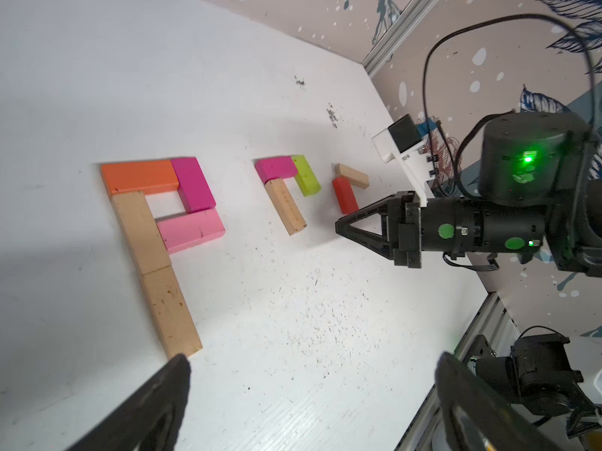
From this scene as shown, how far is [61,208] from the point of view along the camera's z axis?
22.2cm

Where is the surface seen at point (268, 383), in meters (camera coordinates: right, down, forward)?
(-0.032, 0.147, 0.257)

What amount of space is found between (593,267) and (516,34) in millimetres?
578

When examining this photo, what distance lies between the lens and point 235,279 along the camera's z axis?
280mm

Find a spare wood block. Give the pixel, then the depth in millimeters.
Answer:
(352, 176), 465 millimeters

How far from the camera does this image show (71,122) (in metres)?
0.25

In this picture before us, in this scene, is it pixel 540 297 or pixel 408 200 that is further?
pixel 540 297

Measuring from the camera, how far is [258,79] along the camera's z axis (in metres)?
0.45

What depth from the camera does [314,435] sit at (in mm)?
262

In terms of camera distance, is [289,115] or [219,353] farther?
[289,115]

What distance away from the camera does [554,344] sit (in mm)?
352

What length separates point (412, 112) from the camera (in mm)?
733

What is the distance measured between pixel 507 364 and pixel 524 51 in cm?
59.1

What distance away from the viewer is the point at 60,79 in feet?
0.86

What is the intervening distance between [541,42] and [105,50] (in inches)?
30.28

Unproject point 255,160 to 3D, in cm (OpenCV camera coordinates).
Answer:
(-6.4, -8.8, 36.6)

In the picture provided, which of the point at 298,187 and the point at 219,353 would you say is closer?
the point at 219,353

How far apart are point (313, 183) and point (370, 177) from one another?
0.619ft
